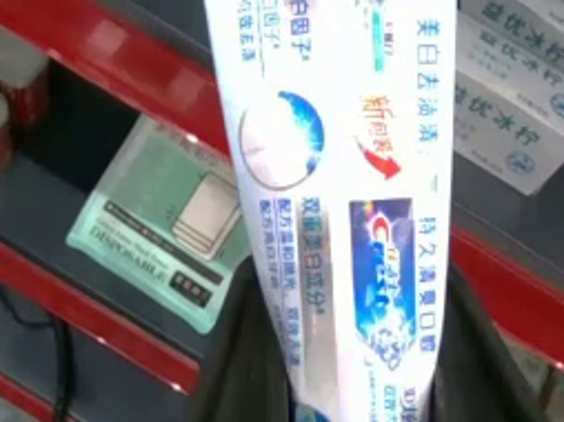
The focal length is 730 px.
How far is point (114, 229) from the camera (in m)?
0.746
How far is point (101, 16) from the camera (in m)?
0.374
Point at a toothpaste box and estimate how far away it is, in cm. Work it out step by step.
Pixel: (525, 109)
Endpoints: (470, 161), (536, 55)
Apparent size = √((536 − 470)² + (161 − 55)²) = 125 px
True size ≈ 6.1 cm
Depth = focal length × true size / apparent size = 730 × 6.1 / 125 = 35.6 cm
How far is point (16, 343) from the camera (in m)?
1.106
